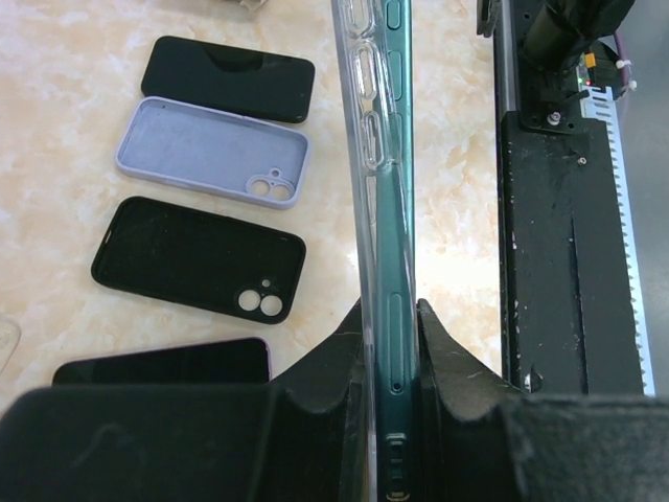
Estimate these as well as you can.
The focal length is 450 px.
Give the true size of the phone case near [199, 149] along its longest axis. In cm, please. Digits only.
15.4
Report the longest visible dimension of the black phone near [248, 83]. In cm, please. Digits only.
14.7
